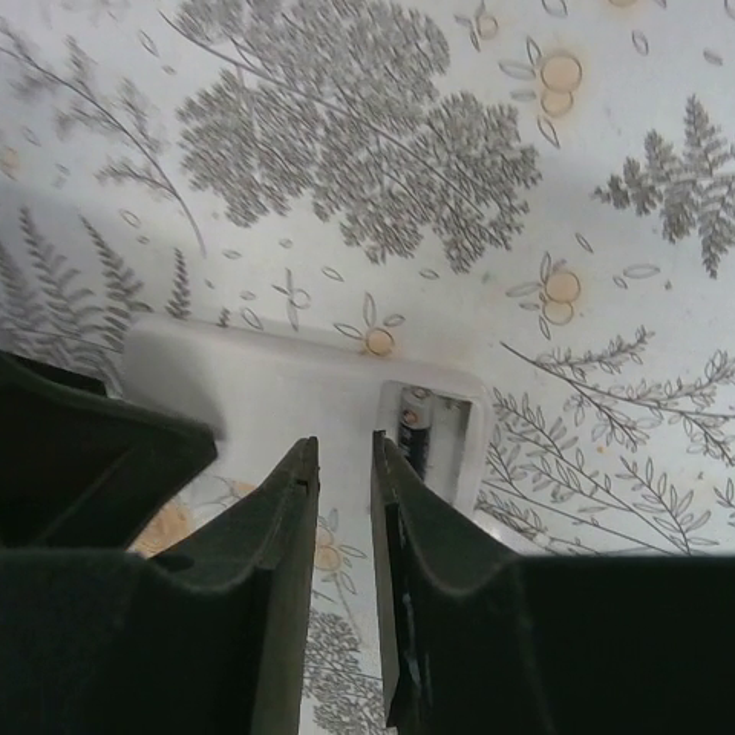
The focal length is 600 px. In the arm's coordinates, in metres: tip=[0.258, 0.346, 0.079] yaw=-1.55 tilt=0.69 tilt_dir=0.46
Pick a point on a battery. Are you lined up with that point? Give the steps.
Battery: at (415, 398)
Going straight down, the gripper lands at: (404, 388)
Error right in the image ≈ 0.004 m
Error up in the image ≈ -0.004 m
Image right, in the arm's axes = (cos(yaw), sin(yaw)) = (cos(-1.55), sin(-1.55)) = (0.021, -1.000)
Image up, in the arm's axes = (-sin(yaw), cos(yaw)) = (1.000, 0.021)
Move = error right × image right + error up × image up = 0.004 × (0.021, -1.000) + (-0.004) × (1.000, 0.021) = (-0.004, -0.004) m
New position = tip + move = (0.258, 0.346) + (-0.004, -0.004) = (0.254, 0.342) m
Length of the move = √((-0.004)² + (-0.004)²) = 0.006 m
Lined up (within 0.02 m)? 0.006 < 0.02, so yes
